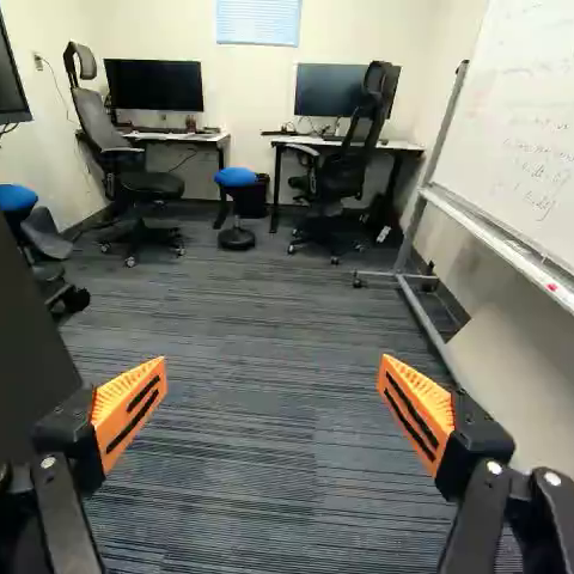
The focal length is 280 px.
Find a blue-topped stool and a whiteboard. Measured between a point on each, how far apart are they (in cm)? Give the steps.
Blue-topped stool: at (243, 184), depth ≈ 207.7 cm
Whiteboard: at (539, 150), depth ≈ 88.5 cm
Gap across the image ≈ 109.7 cm
Depth gap = 207.7 - 88.5 = 119.2 cm
Distance = sqrt(gap across the image^2 + depth gap^2) = sqrt(109.7^2 + 119.2^2) = 162.0 cm
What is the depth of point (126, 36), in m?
2.378
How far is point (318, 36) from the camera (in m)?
2.298
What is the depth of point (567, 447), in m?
0.834
